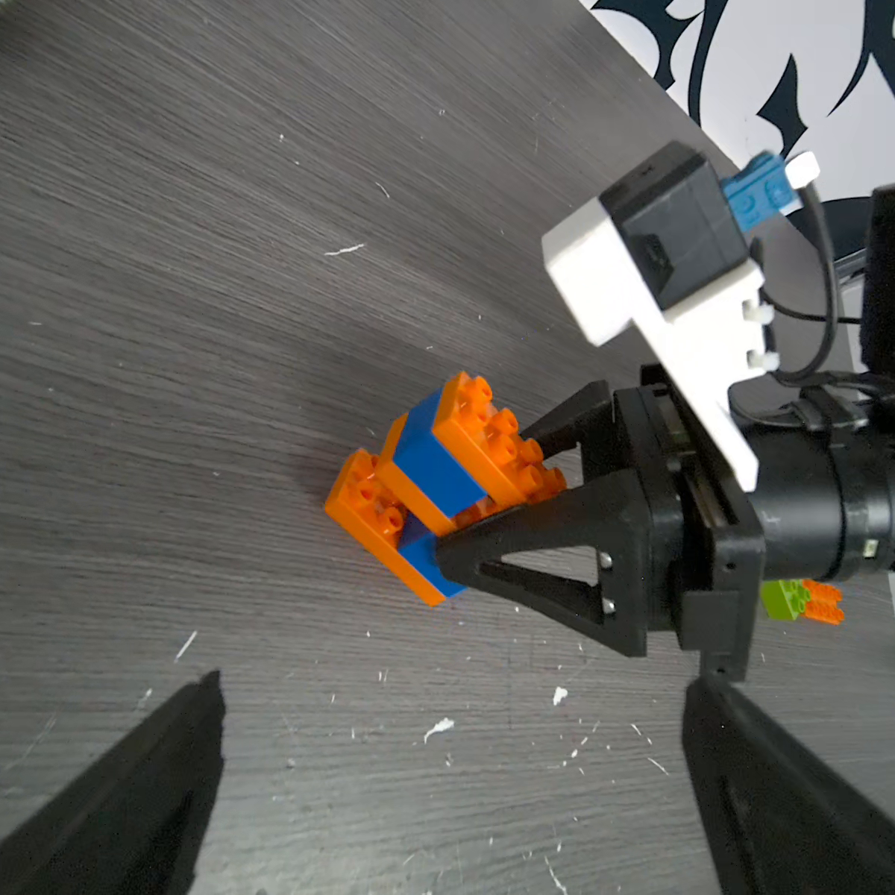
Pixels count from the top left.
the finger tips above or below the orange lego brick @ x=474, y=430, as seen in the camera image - below
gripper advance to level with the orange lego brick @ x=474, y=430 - 8.9 centimeters
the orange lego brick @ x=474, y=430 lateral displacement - right by 1.2 centimeters
